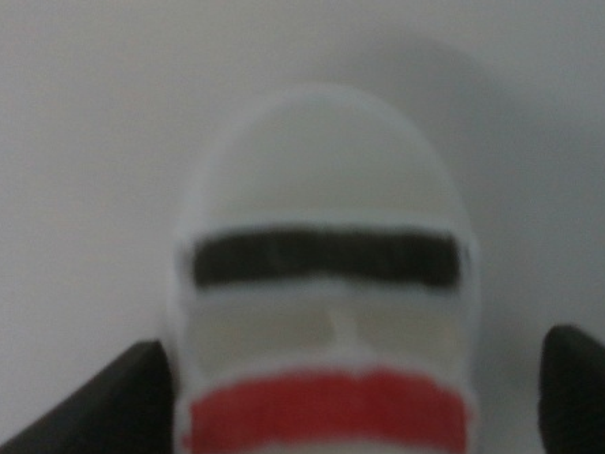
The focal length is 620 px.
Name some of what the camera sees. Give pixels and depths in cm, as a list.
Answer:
- shoe [324,325]: 9.6 cm

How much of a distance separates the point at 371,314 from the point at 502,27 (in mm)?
74

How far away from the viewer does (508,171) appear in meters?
0.13

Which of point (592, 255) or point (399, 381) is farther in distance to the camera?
point (592, 255)

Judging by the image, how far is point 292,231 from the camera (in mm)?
99

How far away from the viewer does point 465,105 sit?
13.1 cm

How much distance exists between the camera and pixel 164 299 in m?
0.13

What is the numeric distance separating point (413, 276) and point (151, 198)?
0.06 m

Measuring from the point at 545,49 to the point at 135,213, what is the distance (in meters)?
0.10

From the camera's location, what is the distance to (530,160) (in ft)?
0.43

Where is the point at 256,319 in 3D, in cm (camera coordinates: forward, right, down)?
(9.8, -0.7, 1.5)

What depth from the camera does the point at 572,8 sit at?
13.1 centimetres

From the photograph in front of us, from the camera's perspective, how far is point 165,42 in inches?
5.22

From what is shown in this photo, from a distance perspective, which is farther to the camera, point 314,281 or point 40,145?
point 40,145

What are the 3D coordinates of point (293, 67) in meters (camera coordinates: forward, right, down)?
(0.132, -0.002, -0.034)

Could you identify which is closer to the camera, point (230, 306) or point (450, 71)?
point (230, 306)

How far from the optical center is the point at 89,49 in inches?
5.25

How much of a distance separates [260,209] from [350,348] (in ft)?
0.09
